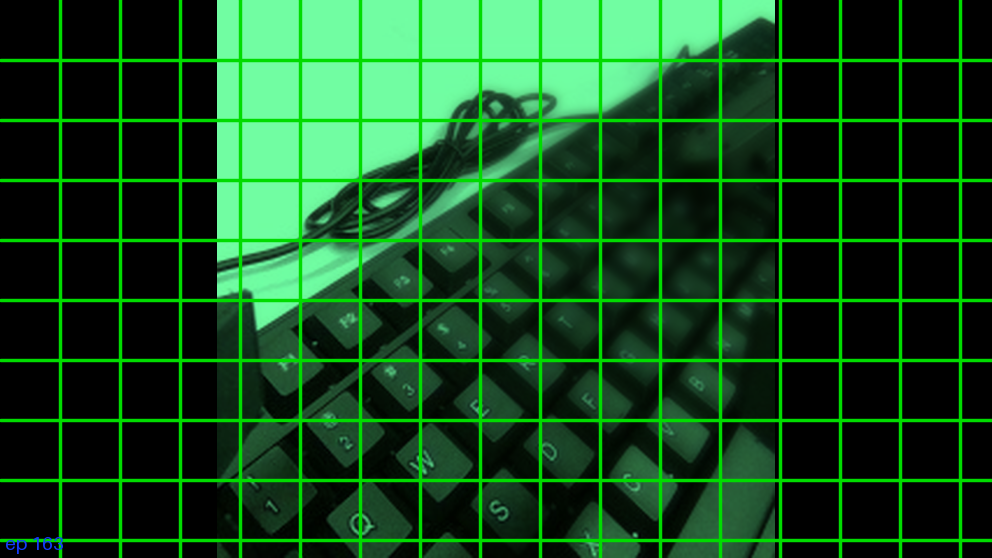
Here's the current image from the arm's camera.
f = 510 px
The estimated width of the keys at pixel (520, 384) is 0.6in.
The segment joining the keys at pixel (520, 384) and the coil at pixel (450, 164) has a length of 3.8in.
